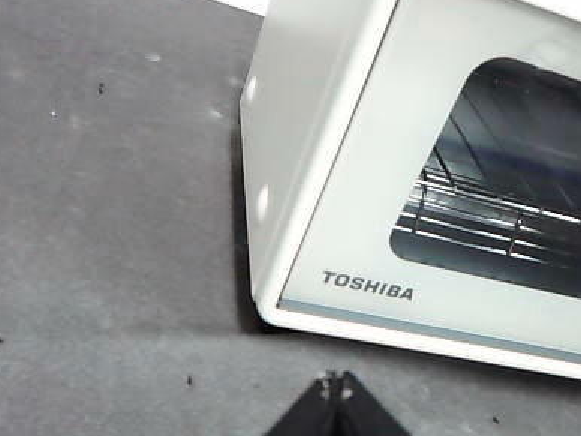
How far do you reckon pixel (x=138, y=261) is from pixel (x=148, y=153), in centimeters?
Straight line: 10.6 centimeters.
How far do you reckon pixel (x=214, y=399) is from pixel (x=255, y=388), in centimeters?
Straight line: 1.9 centimeters.
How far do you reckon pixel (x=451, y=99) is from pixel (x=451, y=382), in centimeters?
Straight line: 15.4 centimeters.
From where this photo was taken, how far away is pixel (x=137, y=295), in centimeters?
Roughly 30.7 centimeters from the viewpoint.
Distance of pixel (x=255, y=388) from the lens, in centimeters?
Somewhere near 28.2 centimeters.
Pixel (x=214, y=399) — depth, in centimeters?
Its depth is about 27.1 centimeters.
